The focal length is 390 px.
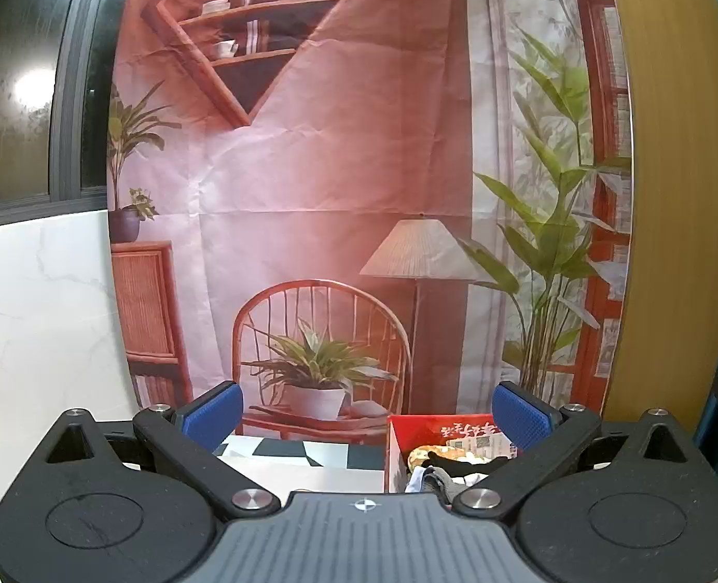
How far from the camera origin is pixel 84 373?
894 mm

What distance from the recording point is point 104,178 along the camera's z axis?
3.212 ft

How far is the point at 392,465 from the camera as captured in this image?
0.516 metres

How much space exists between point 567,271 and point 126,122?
101.3 centimetres

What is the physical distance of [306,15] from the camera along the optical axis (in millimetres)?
622

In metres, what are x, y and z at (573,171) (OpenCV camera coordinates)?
(0.423, -0.237, 0.657)

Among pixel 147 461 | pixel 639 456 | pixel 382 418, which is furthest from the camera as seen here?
pixel 382 418

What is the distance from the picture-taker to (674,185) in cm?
58.0

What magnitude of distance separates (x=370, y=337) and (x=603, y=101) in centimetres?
70.3

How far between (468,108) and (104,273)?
39.24 inches

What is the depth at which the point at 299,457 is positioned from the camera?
68.1 centimetres

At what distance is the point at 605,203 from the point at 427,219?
1.243 feet

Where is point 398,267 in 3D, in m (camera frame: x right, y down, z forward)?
(0.075, -0.046, 0.745)

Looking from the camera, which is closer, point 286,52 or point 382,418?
point 286,52

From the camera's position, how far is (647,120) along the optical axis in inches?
22.96

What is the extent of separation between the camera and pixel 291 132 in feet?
2.265

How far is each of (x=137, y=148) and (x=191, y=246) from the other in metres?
0.266

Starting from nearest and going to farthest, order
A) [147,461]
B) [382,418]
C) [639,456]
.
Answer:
[639,456]
[147,461]
[382,418]

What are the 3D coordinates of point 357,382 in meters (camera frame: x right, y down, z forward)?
(-0.004, 0.195, 0.818)

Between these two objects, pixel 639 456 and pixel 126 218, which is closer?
pixel 639 456

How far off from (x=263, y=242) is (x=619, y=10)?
37.27 inches

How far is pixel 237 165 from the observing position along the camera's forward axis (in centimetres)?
71.4
